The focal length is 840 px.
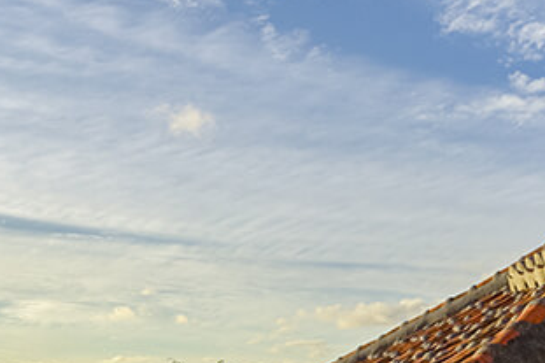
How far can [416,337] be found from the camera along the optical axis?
7.39m

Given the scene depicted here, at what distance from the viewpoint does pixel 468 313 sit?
276 inches

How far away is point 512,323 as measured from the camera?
4368 millimetres

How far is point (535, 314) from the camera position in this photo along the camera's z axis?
439 cm

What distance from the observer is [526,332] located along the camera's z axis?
4.24 m

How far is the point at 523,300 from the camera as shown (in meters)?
5.93

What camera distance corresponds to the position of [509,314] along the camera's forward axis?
556cm
